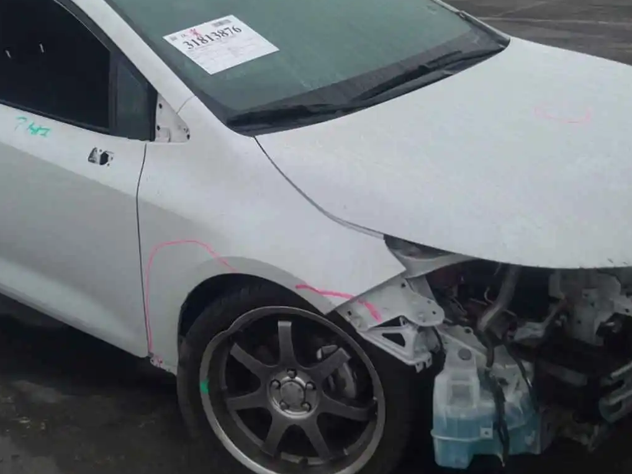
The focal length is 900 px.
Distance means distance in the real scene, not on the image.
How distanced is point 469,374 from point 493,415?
135mm

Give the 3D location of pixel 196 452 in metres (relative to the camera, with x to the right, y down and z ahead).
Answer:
(-0.44, 0.79, 3.30)

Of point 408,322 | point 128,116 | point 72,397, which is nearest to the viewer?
point 408,322

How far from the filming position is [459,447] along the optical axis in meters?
2.61

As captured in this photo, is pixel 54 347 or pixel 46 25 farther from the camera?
pixel 54 347

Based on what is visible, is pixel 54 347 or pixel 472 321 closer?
pixel 472 321

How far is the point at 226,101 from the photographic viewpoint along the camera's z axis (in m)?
2.98

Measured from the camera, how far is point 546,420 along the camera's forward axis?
2.66m

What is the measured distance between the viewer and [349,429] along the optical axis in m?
3.00

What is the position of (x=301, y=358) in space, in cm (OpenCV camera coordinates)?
(-5, 39, 288)

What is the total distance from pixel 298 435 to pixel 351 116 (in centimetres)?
110

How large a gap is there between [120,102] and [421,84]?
111 centimetres

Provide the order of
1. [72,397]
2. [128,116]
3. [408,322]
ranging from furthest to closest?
1. [72,397]
2. [128,116]
3. [408,322]

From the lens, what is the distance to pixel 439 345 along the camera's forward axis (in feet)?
8.56

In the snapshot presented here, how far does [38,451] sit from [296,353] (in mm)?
1178

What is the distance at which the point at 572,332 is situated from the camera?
8.76ft

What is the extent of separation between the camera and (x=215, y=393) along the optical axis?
10.1 feet

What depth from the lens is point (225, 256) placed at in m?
2.79

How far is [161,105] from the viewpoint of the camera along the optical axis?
117 inches

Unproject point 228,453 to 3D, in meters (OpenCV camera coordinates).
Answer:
(-0.30, 0.74, 3.11)

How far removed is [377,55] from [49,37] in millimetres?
1258

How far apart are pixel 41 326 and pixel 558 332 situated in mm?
2610

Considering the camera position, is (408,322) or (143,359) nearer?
(408,322)
